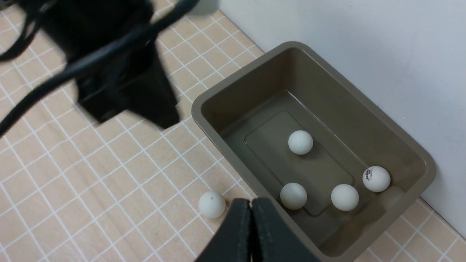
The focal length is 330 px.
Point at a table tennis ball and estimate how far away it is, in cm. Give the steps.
Location: (300, 140)
Edges: (288, 142), (313, 142)
Apparent size = 313 - 288 = 25 px
Physical size ≈ 4.0 cm
Depth = focal length · physical size / apparent size = 330 · 4.0 / 25 = 52.8 cm
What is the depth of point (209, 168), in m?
0.538
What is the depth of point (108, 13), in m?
0.205
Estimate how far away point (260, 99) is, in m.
0.585
